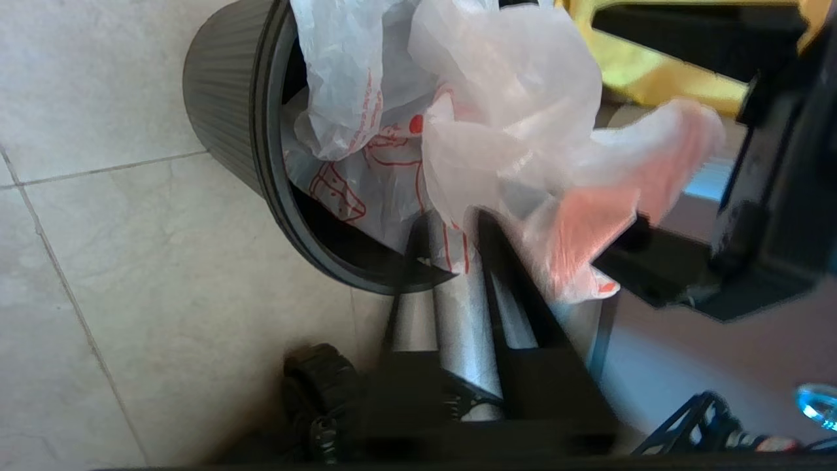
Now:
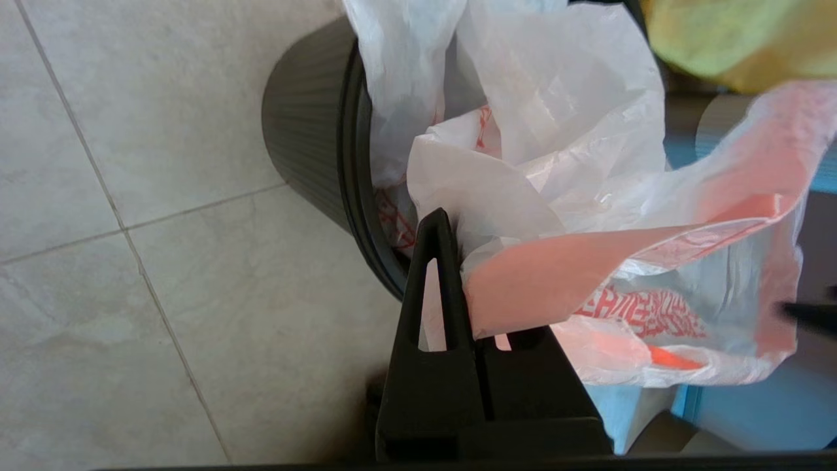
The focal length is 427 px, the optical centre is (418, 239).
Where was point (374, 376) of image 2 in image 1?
[292, 350]
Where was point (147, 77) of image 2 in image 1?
[51, 23]
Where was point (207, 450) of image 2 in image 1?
[109, 422]
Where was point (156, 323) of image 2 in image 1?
[55, 287]
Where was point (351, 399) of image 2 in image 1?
[268, 373]
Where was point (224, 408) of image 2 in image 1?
[130, 379]
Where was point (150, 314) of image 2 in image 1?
[47, 277]
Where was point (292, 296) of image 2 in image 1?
[209, 266]
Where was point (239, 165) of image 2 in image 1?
[155, 128]
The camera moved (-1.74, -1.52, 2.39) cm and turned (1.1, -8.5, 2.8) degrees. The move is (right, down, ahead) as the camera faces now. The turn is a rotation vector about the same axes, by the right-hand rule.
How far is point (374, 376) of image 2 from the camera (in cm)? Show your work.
Same point in image 1: (292, 350)
Lens distortion: small
With the camera's turn undone = (292, 350) rotated by (-1.1, 8.5, -2.8) degrees = (364, 360)
Disparity in y = 360 - 376 = -16 px
Pixels from centre = 360 - 239 = 121 px
Depth = (focal length * move down - pixels from centre * move ahead) / disparity = (427 * (-1.52) - 121 * 2.39) / (-16) = (-649.04 - 289.19) / (-16) = -938.23 / (-16) = 58.6 cm
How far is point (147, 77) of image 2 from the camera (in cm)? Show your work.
Same point in image 1: (51, 23)
Lens distortion: small
With the camera's turn undone = (51, 23) rotated by (-1.1, 8.5, -2.8) degrees = (143, 70)
Disparity in y = 70 - 77 = -7 px, too small to triangulate
Estimated depth: about 37.0 cm
